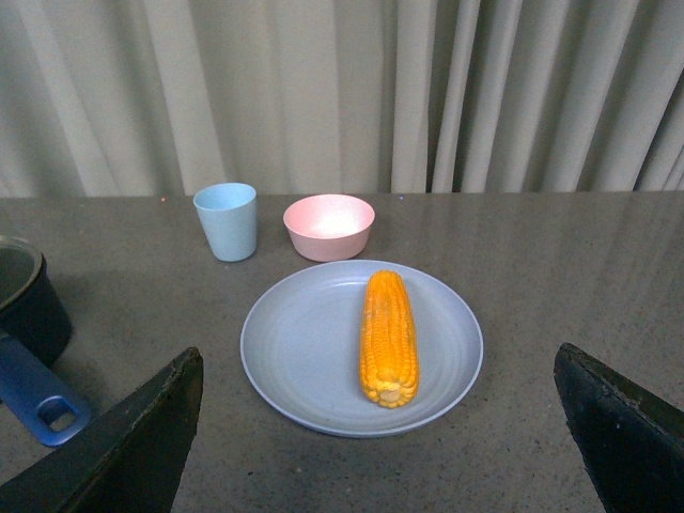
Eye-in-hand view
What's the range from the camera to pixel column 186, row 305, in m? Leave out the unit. 0.477
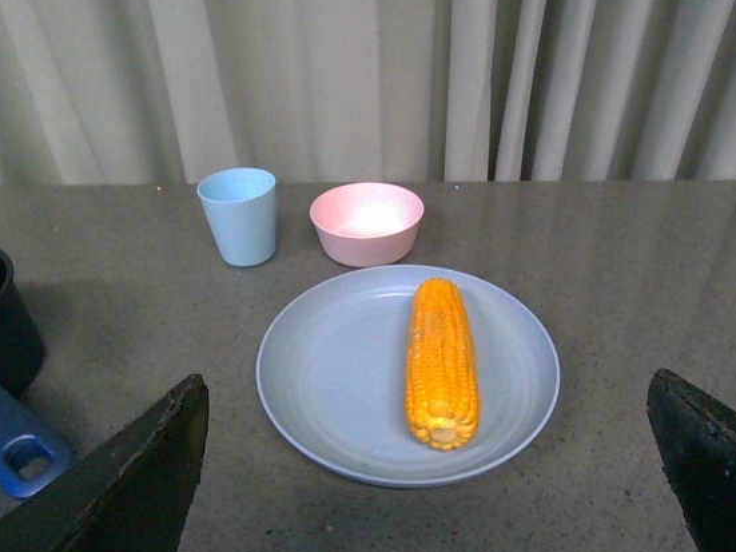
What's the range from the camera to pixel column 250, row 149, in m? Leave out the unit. 0.708
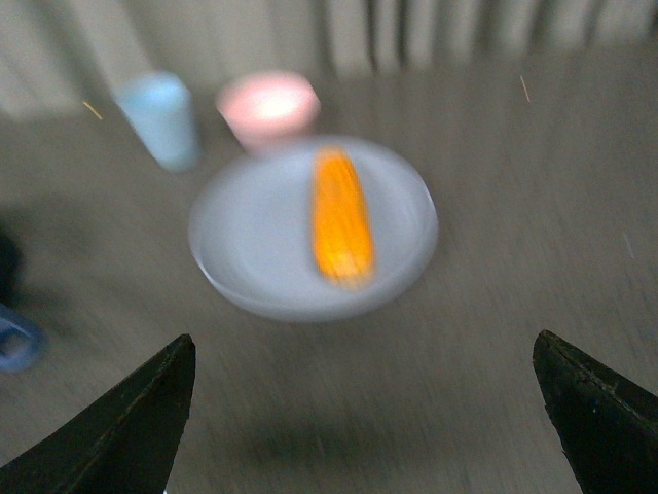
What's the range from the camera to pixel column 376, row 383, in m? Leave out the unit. 0.295
